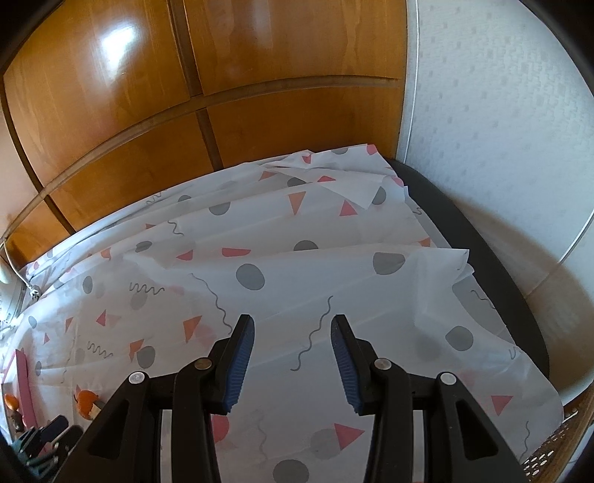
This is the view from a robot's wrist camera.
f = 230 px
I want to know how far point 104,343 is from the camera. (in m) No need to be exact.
About 0.22 m.

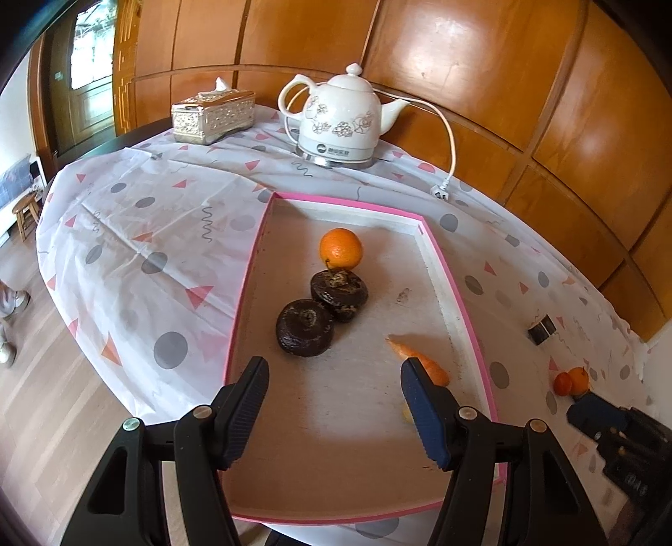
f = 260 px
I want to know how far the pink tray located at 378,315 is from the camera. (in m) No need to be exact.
About 0.23 m.

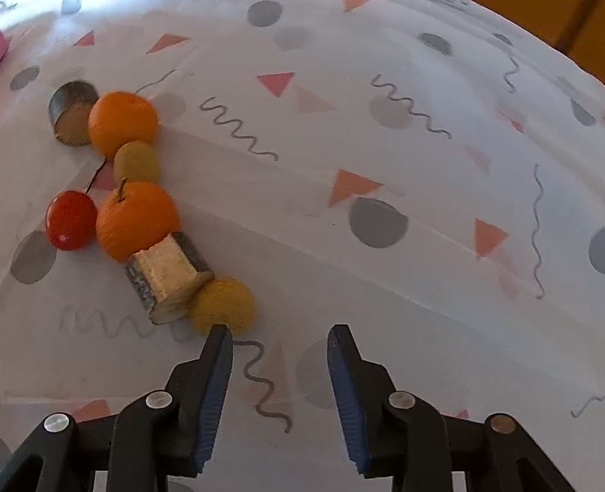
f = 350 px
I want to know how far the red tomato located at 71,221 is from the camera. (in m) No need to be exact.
About 0.14 m.

